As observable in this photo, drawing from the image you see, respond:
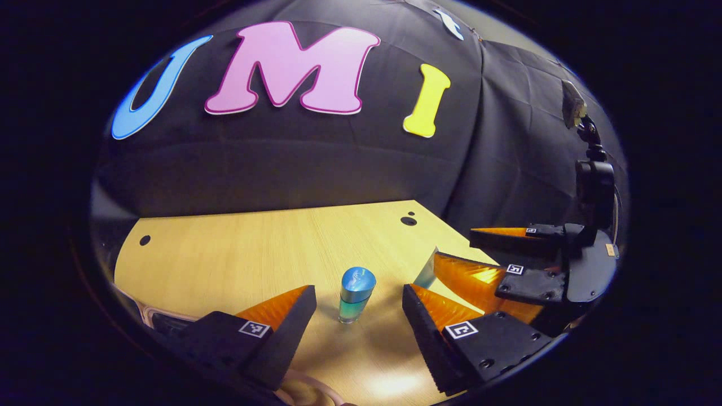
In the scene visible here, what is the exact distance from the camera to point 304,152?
0.413 metres

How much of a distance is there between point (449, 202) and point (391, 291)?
0.641 m

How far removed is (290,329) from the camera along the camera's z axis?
78 millimetres

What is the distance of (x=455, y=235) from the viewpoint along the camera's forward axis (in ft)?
1.750

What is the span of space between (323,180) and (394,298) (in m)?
0.380

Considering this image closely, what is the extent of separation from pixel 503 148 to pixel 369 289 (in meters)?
0.849

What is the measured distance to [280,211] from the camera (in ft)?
1.645

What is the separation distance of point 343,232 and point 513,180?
74.1 centimetres

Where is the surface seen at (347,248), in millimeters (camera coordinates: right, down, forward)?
(-31, 112, 410)

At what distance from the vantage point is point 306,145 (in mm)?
401

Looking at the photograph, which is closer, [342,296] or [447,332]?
[447,332]

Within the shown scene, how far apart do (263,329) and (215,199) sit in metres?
0.481

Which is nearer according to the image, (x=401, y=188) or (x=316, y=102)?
(x=316, y=102)

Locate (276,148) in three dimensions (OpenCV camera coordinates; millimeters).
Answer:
(-198, -157, 372)

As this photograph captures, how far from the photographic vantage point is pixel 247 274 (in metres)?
0.283

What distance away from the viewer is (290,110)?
0.326 m

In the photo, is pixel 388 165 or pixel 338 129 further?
pixel 388 165

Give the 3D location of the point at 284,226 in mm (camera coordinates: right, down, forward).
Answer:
(-201, 60, 442)

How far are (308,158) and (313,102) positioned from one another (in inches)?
6.39

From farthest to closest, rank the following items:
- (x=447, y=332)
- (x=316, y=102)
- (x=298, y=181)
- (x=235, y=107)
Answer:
(x=298, y=181)
(x=316, y=102)
(x=235, y=107)
(x=447, y=332)

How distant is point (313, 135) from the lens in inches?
15.45

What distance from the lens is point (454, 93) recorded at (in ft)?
1.580

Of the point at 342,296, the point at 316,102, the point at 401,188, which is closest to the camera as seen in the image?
the point at 342,296
